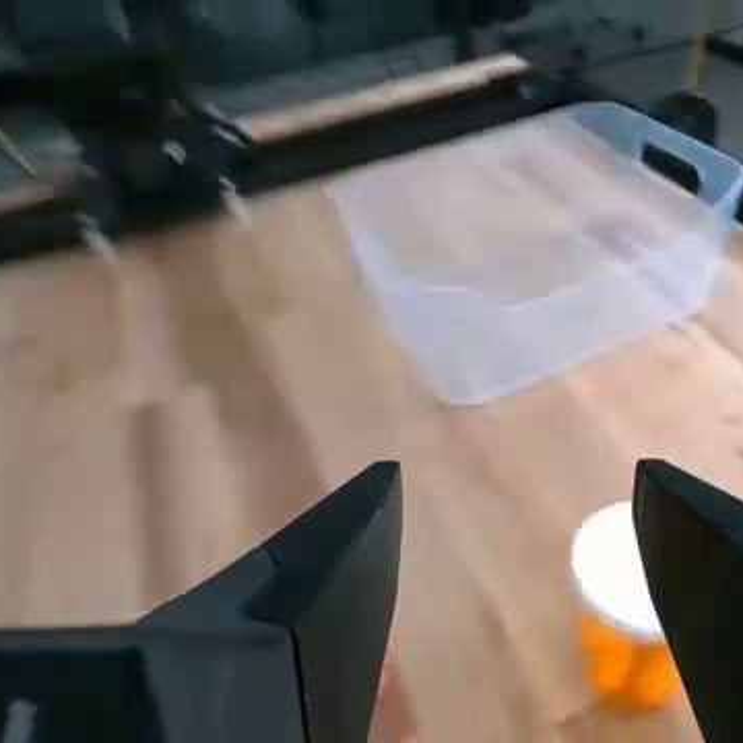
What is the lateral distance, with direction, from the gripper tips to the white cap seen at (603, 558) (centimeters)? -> My estimate is 3.0 centimeters right.
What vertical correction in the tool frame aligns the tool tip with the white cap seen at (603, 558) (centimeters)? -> Go 6.7 centimeters down.
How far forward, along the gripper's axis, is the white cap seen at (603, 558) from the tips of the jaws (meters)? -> Still 0.072 meters.
